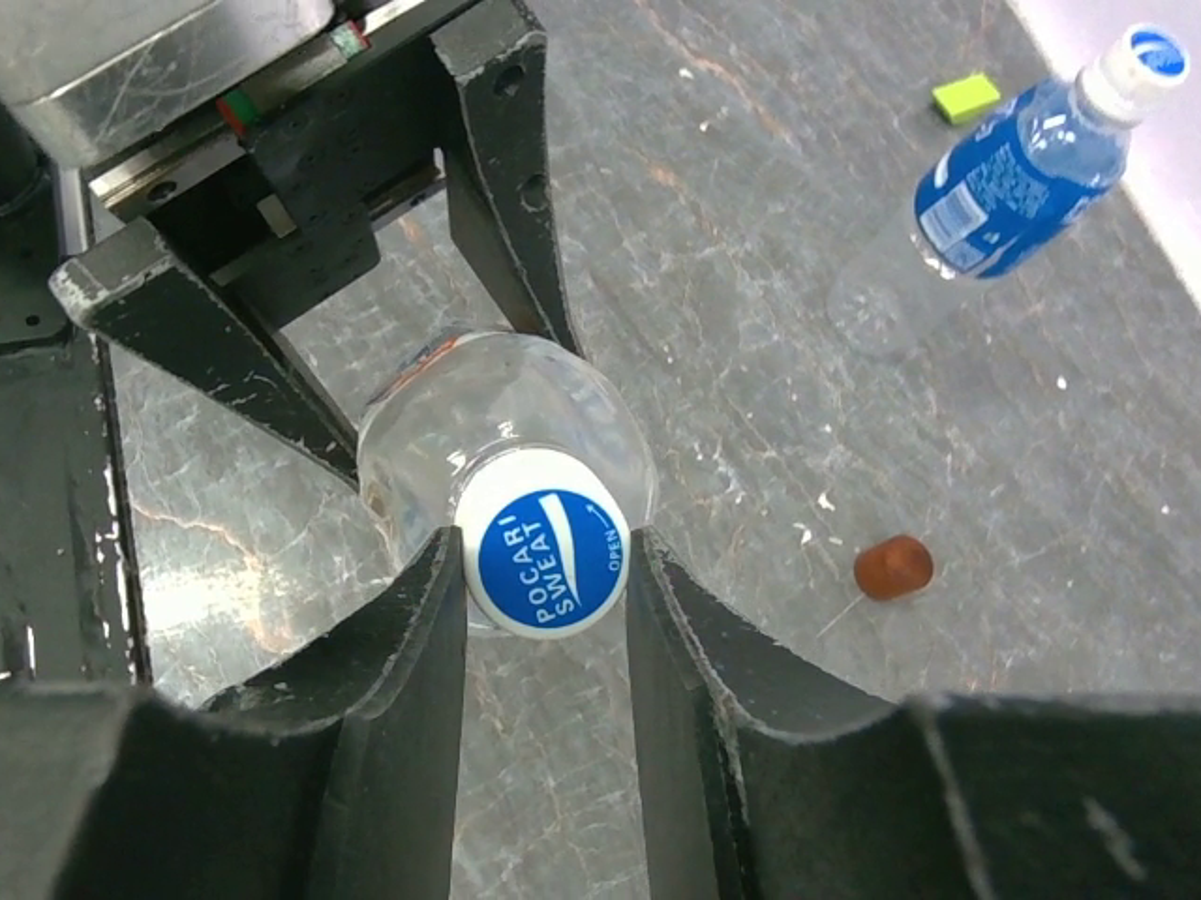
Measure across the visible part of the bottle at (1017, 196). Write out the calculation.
Physical size: about 6.2 cm
Edges: (964, 137), (1052, 236)
Size in pixels = sqrt((1052 - 964)^2 + (236 - 137)^2) = 132 px
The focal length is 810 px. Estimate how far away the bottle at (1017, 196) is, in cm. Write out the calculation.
Depth = focal length * physical size / size in pixels = 810 * 6.2 / 132 = 38.0 cm
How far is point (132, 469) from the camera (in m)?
0.383
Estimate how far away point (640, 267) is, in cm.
48.6
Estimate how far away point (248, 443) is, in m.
0.399
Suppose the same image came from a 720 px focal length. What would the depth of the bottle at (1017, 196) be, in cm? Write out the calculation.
Depth = focal length * physical size / size in pixels = 720 * 6.2 / 132 = 33.8 cm
